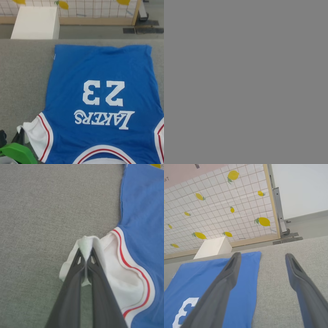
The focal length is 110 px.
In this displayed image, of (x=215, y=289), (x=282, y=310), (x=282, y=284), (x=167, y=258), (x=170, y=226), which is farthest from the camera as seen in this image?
(x=167, y=258)

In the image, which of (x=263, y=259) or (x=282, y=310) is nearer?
(x=282, y=310)

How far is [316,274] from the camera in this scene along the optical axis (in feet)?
0.902

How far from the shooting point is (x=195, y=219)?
36.91 inches

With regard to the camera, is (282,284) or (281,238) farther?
(281,238)

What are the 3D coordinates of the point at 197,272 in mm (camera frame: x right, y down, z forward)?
(-179, 97, 442)

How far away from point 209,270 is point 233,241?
0.622 m

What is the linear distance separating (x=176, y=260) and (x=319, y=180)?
4.980 feet

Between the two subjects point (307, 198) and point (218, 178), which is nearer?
point (218, 178)

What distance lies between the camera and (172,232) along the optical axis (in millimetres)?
1072

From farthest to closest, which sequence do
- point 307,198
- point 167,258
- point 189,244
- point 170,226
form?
point 167,258, point 189,244, point 170,226, point 307,198

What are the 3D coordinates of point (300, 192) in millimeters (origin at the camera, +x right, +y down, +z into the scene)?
(424, -424, 828)

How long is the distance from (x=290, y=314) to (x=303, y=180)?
891mm

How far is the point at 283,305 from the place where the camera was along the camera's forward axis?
0.250 metres

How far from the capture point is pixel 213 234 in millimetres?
1023

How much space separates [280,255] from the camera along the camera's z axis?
368 mm

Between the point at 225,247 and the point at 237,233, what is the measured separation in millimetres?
163

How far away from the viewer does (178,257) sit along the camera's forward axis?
1.309 meters

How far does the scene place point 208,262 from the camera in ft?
1.513

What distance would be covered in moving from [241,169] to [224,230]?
1.562 ft

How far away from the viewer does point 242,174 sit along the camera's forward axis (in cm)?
66.6

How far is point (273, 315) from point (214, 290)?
0.231 m

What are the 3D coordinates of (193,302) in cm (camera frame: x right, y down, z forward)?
(-15.1, 16.5, 34.6)
